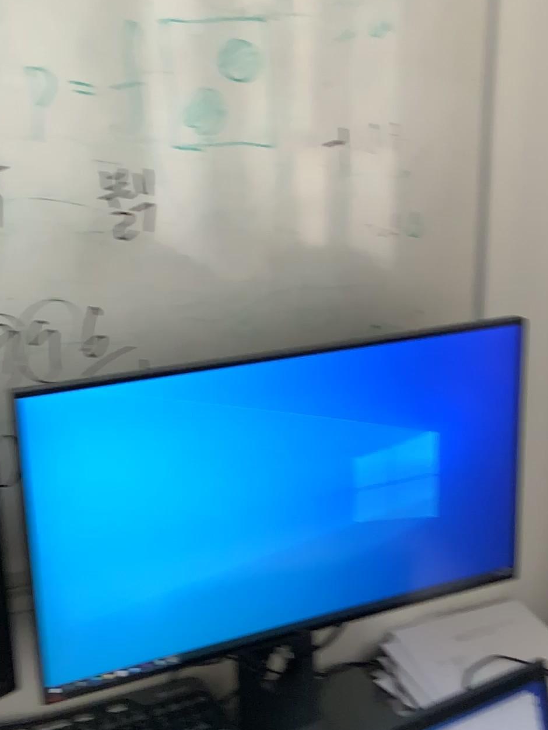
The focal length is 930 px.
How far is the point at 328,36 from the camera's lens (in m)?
1.03

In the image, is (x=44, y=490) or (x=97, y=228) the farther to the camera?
(x=97, y=228)

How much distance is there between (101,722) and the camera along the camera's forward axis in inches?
44.1

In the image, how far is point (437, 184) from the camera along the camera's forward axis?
114cm

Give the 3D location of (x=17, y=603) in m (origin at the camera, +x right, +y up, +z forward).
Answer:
(-0.29, -0.27, 1.09)

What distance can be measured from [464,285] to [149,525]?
53 cm

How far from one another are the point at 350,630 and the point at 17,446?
1.82 ft

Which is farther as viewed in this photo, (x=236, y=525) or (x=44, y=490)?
(x=236, y=525)

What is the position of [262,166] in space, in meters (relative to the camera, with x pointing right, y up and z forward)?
(-0.01, 0.23, 1.05)

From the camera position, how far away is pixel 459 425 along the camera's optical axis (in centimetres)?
106

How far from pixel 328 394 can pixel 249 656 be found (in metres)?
0.44

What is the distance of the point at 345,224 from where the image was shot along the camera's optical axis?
1112 mm

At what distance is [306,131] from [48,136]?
0.29 meters

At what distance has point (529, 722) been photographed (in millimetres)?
999

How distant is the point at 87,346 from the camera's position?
1028 millimetres

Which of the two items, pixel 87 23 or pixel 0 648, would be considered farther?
pixel 0 648

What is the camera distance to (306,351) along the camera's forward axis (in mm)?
1110

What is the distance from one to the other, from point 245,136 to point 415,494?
1.47ft

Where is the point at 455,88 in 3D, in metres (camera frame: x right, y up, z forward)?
(0.22, 0.34, 1.12)

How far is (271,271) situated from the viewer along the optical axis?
109 centimetres

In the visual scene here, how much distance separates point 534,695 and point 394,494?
0.85 ft
